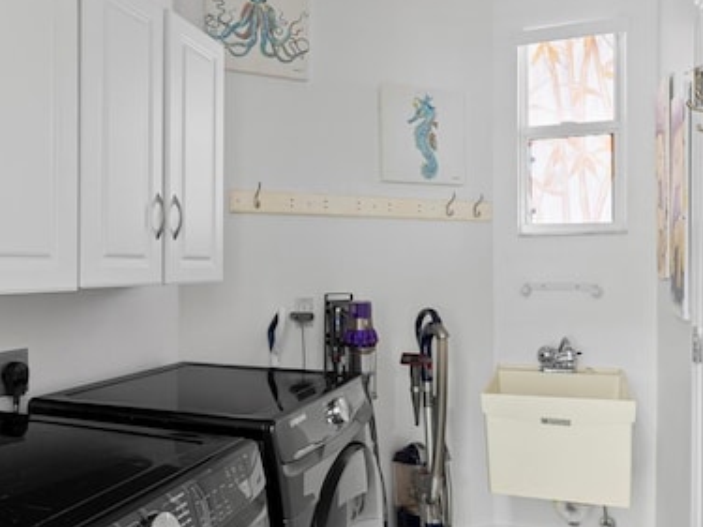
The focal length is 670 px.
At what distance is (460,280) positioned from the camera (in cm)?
328

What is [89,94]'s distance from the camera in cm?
158

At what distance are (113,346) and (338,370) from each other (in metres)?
0.96

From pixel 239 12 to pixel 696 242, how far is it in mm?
1932

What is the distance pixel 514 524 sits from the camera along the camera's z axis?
3.30 metres

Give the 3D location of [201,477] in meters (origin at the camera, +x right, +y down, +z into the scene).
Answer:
(-0.29, 0.41, 1.29)

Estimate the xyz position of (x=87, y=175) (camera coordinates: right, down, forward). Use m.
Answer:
(-0.63, -0.21, 1.58)

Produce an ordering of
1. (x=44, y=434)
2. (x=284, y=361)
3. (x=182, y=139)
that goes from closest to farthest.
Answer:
(x=44, y=434), (x=182, y=139), (x=284, y=361)

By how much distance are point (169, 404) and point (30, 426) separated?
346 millimetres

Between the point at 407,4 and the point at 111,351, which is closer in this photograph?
the point at 111,351

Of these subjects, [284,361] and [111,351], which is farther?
[284,361]

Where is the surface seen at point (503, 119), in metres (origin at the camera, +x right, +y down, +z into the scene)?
(0.75, -0.72, 3.40)

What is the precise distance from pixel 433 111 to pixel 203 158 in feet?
4.73

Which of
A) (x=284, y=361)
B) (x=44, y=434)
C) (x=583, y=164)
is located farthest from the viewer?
(x=583, y=164)

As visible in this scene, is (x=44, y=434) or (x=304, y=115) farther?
(x=304, y=115)

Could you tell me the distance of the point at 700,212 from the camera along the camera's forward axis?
204cm

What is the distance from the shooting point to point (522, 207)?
337 cm

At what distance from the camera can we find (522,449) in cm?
284

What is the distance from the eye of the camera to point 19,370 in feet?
5.77

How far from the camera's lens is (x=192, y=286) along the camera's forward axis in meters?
2.64

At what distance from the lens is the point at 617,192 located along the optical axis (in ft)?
10.7

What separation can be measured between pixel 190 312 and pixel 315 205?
719 mm

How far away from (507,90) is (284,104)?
119 centimetres
